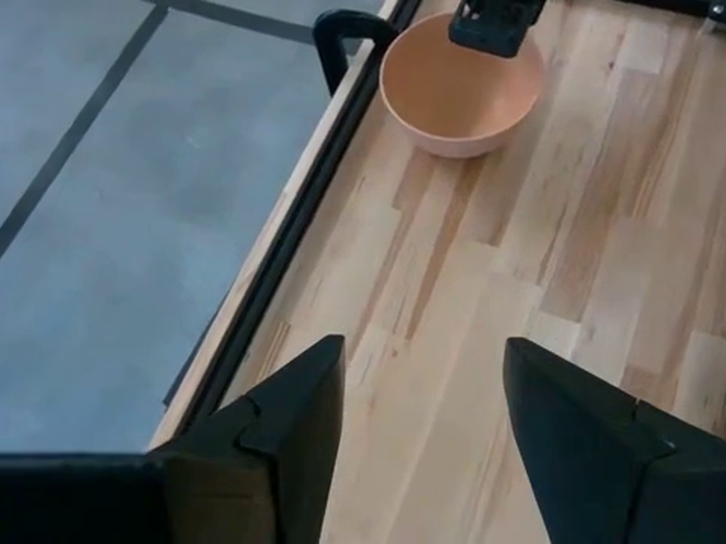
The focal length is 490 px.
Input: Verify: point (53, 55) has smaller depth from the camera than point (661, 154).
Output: no
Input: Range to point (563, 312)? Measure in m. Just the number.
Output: 0.431
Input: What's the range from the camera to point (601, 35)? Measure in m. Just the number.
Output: 0.524
